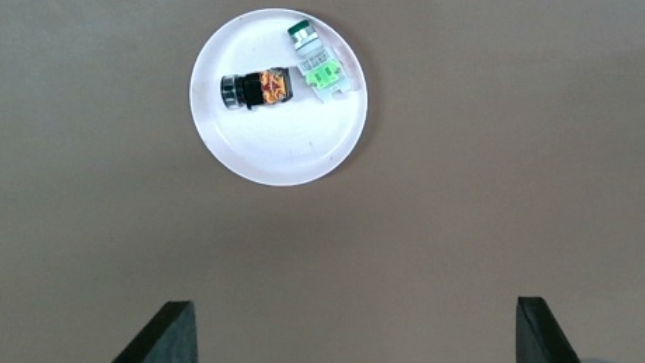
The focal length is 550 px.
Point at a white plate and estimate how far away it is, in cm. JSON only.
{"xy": [292, 142], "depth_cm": 58.3}
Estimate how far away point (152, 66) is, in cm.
57.8
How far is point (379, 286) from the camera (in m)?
0.605
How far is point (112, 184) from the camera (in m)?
0.599
